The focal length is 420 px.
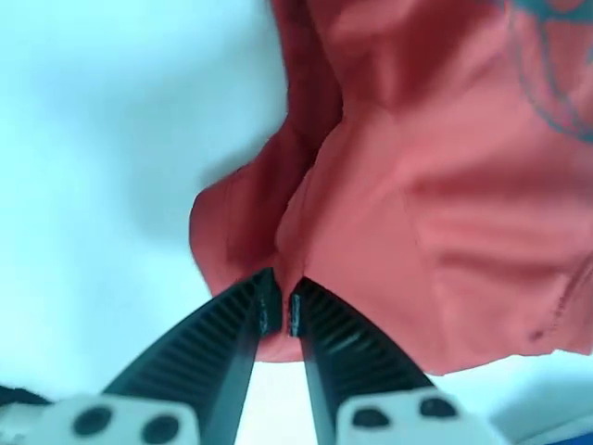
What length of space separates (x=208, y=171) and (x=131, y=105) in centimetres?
4.2

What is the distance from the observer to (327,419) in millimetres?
81

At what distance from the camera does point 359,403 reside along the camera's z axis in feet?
0.253

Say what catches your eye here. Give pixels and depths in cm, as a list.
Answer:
- red shirt [418, 214]: 19.5 cm

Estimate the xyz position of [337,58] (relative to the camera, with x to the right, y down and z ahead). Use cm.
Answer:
(1.3, -6.8, 17.3)

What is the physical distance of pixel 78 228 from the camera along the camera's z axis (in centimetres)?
19.4

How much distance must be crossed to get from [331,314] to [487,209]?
121 millimetres

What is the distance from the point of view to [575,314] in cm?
21.6

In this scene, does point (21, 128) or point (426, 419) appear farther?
point (21, 128)

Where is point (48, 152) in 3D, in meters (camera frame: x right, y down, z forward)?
(-0.112, -0.031, 0.183)

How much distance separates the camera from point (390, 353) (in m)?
0.095

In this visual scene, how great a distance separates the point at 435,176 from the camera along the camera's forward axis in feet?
0.627

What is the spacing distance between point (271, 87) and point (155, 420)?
0.145m

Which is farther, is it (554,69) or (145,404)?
(554,69)

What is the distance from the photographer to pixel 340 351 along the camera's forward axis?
9.6cm

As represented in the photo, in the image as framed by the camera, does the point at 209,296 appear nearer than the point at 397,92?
No

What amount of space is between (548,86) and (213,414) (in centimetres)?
19.2

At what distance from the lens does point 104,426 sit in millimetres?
70
